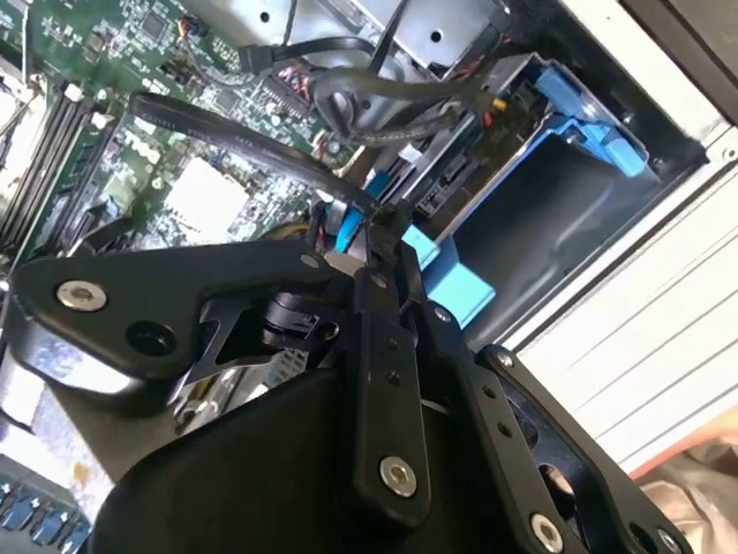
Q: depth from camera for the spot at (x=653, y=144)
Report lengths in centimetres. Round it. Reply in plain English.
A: Maybe 16 cm.
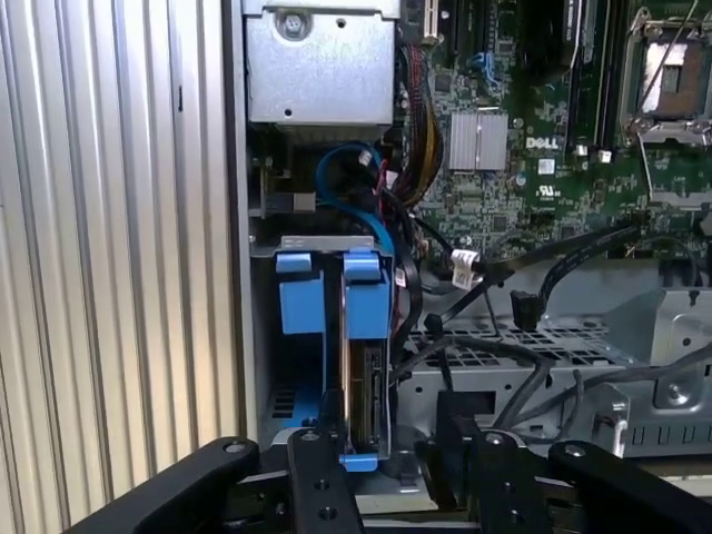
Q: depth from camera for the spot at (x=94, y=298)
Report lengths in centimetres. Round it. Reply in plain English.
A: Maybe 36 cm.
